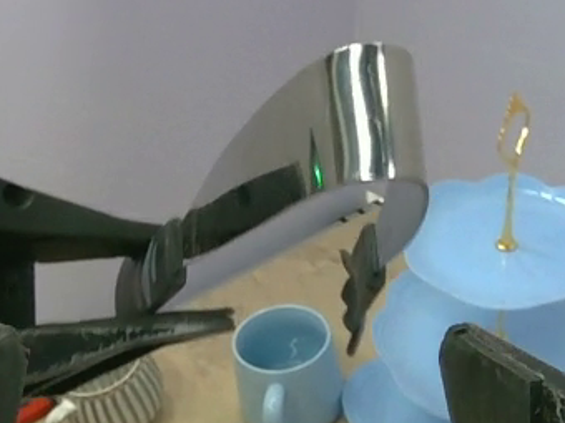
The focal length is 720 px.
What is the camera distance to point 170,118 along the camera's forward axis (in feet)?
2.631

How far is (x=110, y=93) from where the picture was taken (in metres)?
0.750

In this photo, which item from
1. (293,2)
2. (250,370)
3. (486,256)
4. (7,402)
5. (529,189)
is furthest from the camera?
(293,2)

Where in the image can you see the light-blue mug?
(289, 370)

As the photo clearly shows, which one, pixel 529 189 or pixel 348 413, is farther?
pixel 348 413

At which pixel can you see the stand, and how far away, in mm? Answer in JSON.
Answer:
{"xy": [501, 304], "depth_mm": 469}

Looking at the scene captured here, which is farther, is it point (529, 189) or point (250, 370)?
point (250, 370)

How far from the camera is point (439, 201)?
0.572m

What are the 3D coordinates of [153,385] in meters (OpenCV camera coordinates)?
(-0.124, 0.167, 0.676)

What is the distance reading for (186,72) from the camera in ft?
2.601

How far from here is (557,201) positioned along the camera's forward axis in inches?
21.50

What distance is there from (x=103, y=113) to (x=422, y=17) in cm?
35.9

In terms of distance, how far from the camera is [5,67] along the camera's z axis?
67.8cm

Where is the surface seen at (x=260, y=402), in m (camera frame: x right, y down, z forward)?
(-0.021, 0.171, 0.636)

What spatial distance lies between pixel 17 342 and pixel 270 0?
72.8 centimetres

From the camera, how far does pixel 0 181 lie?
21.6 centimetres

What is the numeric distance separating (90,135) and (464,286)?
0.435m

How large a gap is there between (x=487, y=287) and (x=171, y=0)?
451 mm

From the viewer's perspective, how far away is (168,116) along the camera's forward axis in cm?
79.9
